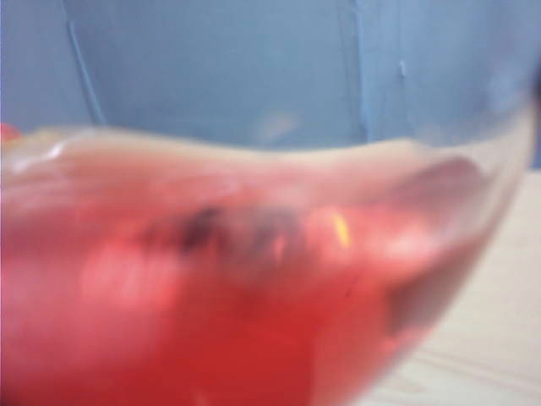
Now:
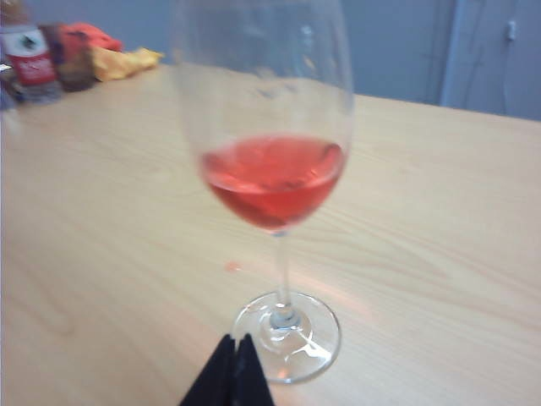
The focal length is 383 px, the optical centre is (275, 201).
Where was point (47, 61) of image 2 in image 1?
out of view
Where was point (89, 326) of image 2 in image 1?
out of view
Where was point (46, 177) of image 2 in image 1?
out of view
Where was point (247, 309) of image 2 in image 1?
out of view
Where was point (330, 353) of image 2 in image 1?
out of view
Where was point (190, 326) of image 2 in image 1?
out of view
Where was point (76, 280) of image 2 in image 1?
out of view
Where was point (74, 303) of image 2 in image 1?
out of view
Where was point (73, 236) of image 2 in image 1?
out of view
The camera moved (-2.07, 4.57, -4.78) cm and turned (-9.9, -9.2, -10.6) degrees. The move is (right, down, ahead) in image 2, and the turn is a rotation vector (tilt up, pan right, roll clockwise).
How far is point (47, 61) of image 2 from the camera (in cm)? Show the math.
Match in image 1: out of view, so can't triangulate
Estimated depth ≈ 71.9 cm
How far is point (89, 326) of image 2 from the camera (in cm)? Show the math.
Match in image 1: out of view, so can't triangulate
Estimated depth ≈ 27.7 cm
